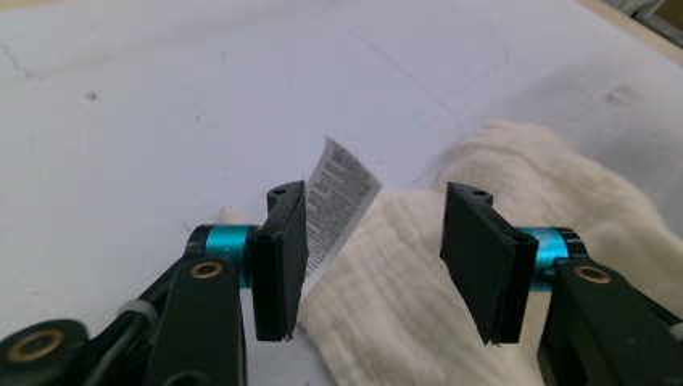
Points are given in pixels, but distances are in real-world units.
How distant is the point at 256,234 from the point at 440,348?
0.120 metres

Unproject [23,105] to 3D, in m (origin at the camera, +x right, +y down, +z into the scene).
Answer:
(-0.167, -0.046, 0.182)

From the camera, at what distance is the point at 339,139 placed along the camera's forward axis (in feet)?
0.712

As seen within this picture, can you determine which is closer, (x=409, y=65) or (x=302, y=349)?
(x=302, y=349)

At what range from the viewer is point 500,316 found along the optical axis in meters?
0.074

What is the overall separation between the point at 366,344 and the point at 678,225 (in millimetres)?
255

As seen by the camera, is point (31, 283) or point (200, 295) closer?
point (200, 295)

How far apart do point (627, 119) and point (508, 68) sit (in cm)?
11.8

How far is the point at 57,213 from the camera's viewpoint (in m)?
0.155

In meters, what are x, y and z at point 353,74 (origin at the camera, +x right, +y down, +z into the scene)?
(0.010, -0.087, 0.258)

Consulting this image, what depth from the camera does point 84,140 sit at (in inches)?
7.02

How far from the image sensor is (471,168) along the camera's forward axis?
211mm

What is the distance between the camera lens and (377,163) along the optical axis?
212mm

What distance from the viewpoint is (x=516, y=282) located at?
70mm

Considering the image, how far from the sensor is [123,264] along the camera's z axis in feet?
0.487

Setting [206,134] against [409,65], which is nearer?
[206,134]

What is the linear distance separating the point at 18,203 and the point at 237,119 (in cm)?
10.9

